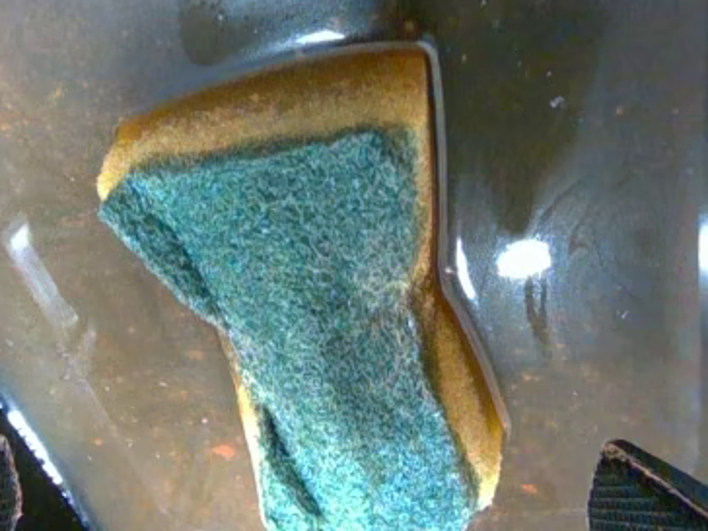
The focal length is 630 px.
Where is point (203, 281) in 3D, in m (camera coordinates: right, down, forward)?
(-0.024, 0.002, 0.100)

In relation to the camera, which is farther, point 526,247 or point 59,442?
point 59,442

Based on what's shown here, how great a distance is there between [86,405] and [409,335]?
92mm

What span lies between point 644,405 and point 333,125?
10.2 cm

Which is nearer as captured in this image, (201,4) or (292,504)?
(201,4)

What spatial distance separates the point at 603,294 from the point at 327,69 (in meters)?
0.07

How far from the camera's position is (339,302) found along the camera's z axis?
10.1 cm

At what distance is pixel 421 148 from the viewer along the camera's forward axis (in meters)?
0.09

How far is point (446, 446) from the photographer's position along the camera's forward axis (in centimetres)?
12.2

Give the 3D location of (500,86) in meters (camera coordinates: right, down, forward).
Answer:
(0.024, -0.030, 0.106)

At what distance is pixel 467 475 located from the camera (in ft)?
0.41

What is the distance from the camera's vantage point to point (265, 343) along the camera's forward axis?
10.5 centimetres

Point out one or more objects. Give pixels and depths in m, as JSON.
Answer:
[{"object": "sponge", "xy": [306, 283], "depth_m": 0.098}]

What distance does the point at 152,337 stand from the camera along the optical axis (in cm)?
14.1

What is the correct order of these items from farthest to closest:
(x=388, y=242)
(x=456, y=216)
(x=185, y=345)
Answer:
1. (x=185, y=345)
2. (x=456, y=216)
3. (x=388, y=242)

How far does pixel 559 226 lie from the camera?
121 millimetres

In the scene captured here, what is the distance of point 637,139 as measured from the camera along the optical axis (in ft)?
0.36

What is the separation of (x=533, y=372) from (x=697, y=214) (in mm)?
46
